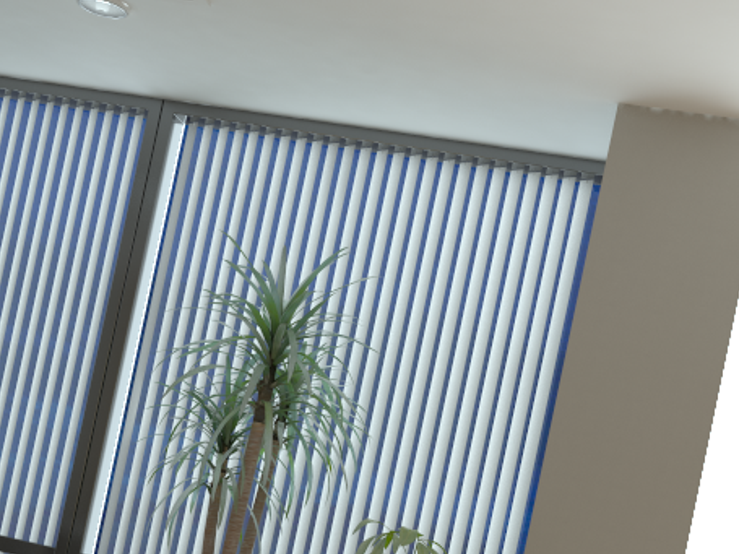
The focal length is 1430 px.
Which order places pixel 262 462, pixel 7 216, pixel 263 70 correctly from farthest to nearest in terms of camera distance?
pixel 7 216, pixel 262 462, pixel 263 70

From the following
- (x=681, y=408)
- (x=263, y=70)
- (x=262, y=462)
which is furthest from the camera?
(x=262, y=462)

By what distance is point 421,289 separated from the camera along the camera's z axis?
6.85 metres

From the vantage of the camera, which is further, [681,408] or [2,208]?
[2,208]

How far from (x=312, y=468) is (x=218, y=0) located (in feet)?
7.47

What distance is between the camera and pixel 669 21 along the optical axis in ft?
16.3

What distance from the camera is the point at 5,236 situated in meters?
7.34

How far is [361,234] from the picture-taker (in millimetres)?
6981

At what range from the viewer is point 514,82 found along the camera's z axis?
231 inches

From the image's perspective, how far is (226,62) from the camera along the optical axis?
6.39 metres

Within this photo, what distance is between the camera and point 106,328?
276 inches

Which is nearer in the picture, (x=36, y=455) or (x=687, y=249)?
(x=687, y=249)

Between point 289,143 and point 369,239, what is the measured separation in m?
0.66

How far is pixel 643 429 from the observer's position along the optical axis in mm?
5576

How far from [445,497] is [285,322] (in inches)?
50.7

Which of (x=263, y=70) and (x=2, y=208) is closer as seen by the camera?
(x=263, y=70)

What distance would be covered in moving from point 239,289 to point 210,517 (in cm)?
137

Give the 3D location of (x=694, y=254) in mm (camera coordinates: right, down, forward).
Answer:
(1255, -79, 5683)

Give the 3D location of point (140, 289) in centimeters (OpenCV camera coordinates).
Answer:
(-113, 6, 707)

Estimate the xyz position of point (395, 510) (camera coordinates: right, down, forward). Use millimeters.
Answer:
(124, 1090, 6640)

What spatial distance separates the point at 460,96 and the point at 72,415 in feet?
8.22

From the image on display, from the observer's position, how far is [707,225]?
5.70m

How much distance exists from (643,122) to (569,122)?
1.57 ft
